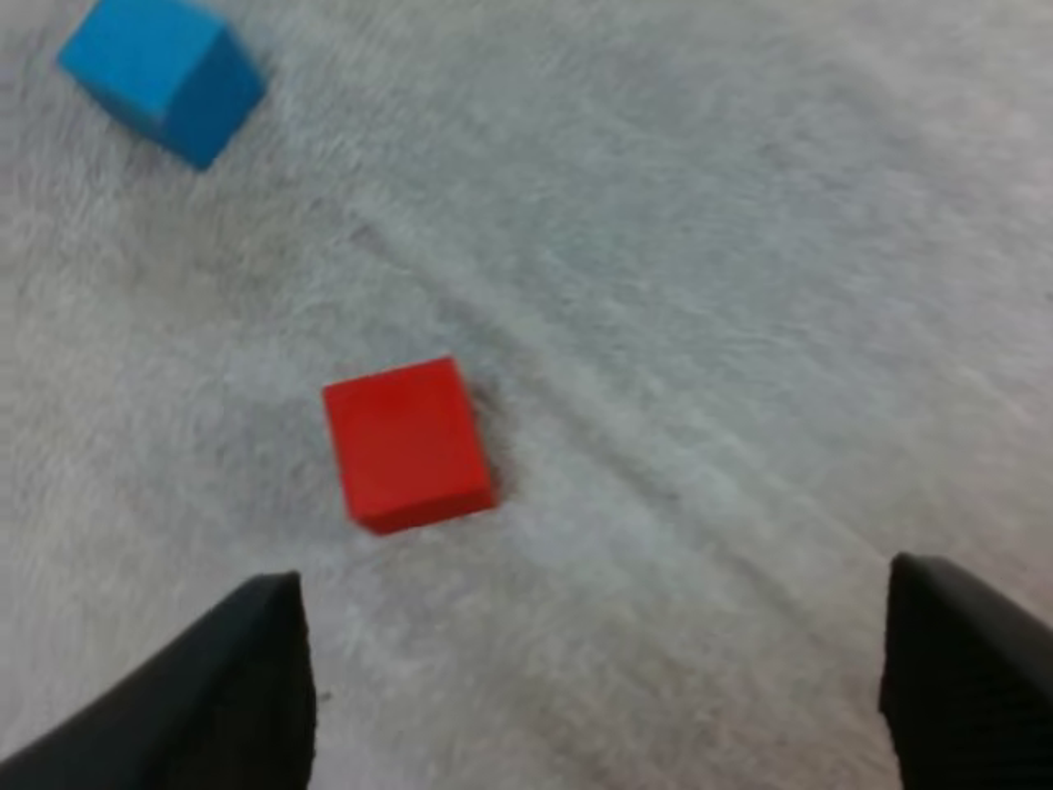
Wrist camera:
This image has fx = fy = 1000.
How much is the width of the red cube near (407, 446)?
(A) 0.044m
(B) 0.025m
(A)

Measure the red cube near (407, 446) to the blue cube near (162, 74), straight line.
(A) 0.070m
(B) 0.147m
(B)

